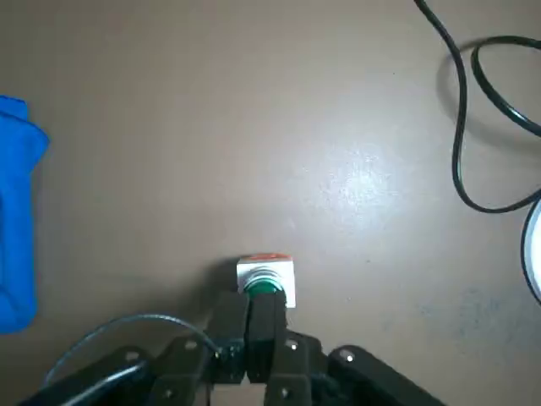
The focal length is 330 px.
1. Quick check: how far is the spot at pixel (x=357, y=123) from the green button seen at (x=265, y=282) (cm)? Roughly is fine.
14 cm
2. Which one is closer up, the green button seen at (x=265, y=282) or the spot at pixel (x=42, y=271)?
the green button seen at (x=265, y=282)
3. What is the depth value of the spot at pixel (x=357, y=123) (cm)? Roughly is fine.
25 cm
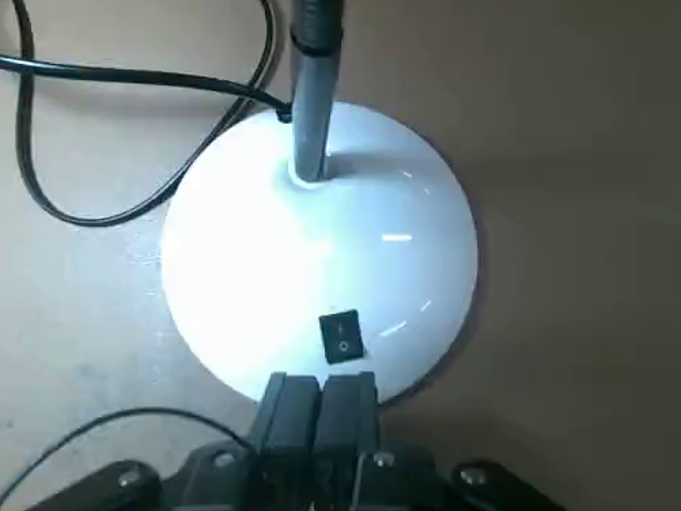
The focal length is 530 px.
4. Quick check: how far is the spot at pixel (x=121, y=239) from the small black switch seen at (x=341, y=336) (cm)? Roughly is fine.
11 cm
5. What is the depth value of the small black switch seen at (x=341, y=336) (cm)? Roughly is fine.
21 cm
